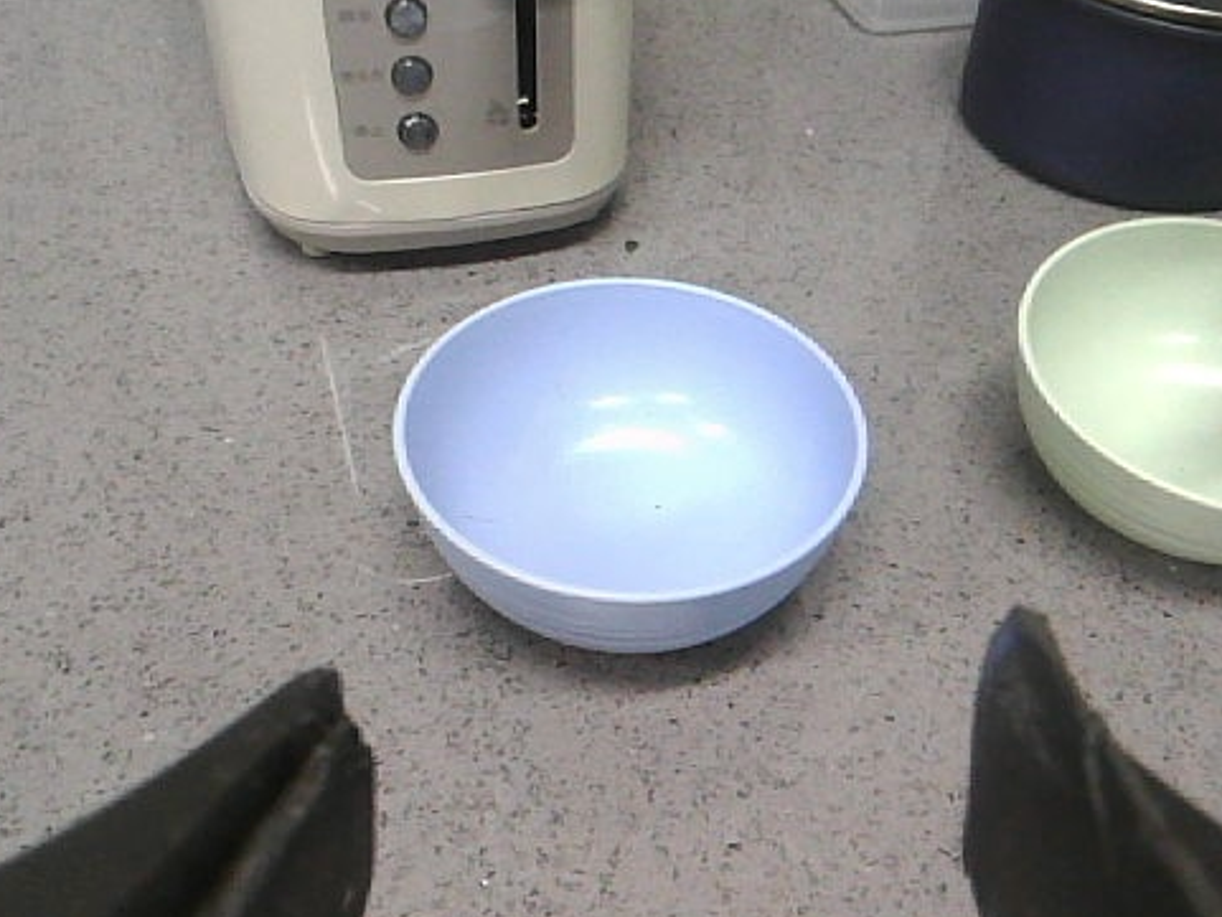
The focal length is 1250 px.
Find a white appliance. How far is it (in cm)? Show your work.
Position in the image: (423, 90)
Opposite edges: (219, 95), (626, 95)
Size in the image = 626 − 219 = 407 px
True size ≈ 14.5 cm
Depth = focal length × true size / size in the image = 1250 × 14.5 / 407 = 44.5 cm
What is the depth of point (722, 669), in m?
0.365
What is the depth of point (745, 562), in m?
0.379
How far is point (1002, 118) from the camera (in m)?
0.569
